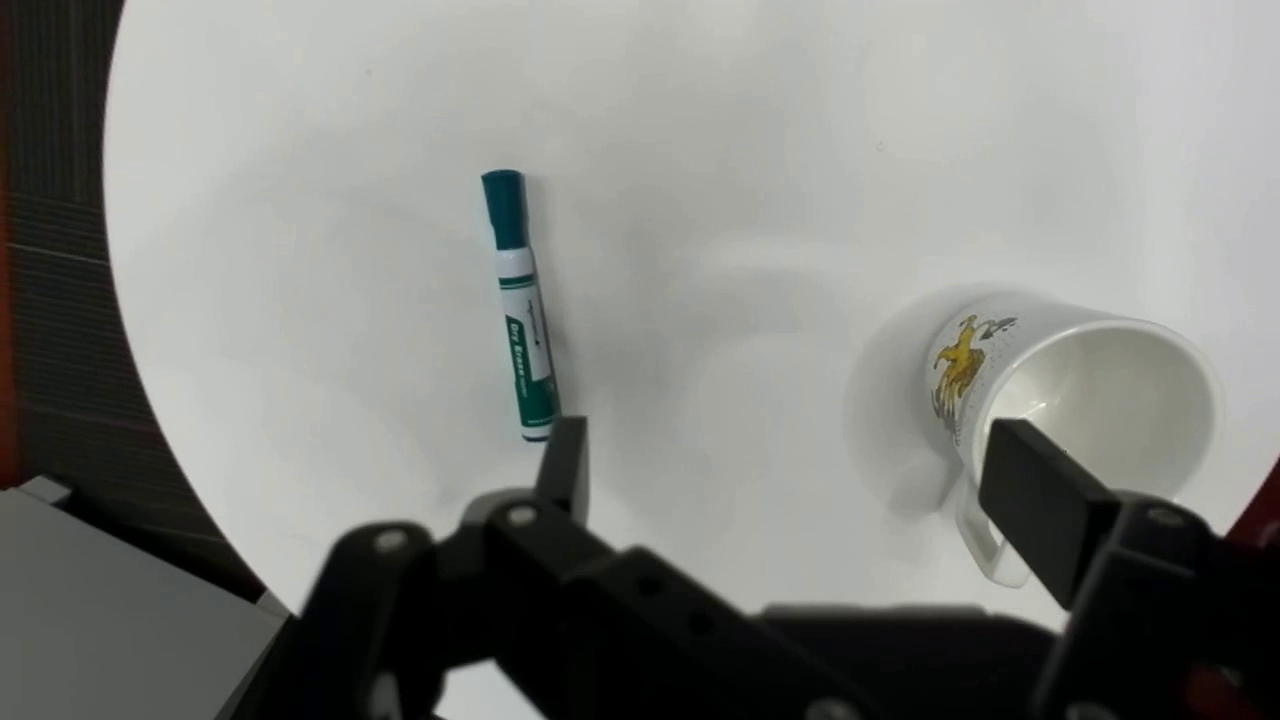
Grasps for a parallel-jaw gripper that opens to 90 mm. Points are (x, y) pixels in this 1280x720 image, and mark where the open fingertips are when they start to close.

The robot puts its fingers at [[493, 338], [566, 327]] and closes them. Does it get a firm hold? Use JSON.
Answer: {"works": true}

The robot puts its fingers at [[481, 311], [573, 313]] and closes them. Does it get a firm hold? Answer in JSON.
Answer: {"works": true}

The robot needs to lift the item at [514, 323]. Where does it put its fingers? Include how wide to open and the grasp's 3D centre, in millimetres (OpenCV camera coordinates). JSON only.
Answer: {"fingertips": [[486, 315], [566, 306]], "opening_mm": 40, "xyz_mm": [-57, -26, 361]}

